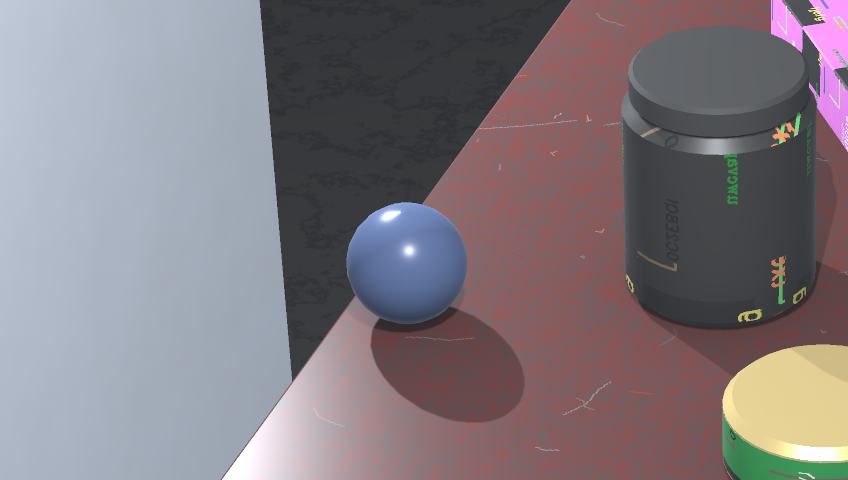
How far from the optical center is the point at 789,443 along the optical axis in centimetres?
144.4

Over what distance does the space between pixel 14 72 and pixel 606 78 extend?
0.301 meters

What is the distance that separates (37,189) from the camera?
1825 millimetres

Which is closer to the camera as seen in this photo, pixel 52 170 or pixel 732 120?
pixel 732 120

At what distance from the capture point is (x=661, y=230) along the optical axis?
1.563 meters

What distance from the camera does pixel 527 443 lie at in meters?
1.515

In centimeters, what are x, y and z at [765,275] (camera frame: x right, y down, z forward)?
(15.2, 1.6, 156.8)

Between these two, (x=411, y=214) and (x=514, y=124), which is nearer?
(x=411, y=214)

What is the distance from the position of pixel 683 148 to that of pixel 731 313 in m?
0.086

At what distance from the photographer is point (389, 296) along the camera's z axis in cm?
157.1

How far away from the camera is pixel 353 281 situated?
1.583 m

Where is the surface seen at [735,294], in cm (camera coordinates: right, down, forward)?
(13.9, 2.4, 156.9)

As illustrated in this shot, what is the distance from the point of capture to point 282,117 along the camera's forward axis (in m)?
3.376

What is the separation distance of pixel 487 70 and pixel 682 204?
6.209 feet

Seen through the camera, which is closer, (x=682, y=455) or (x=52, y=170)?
(x=682, y=455)

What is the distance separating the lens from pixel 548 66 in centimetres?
180.1

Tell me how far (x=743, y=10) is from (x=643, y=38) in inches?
2.35

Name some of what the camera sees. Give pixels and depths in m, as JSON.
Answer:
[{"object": "ball", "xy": [407, 263], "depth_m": 1.566}]
